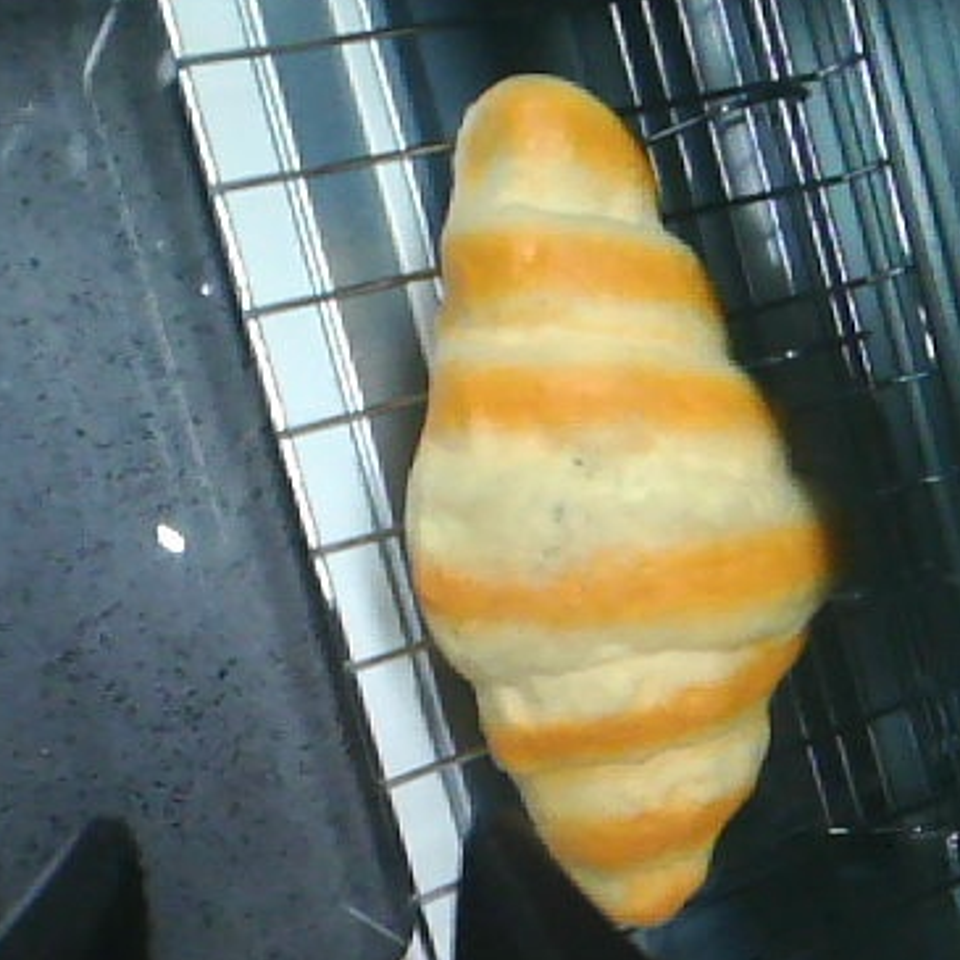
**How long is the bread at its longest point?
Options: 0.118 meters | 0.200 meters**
0.118 meters

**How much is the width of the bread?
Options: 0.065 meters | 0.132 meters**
0.065 meters

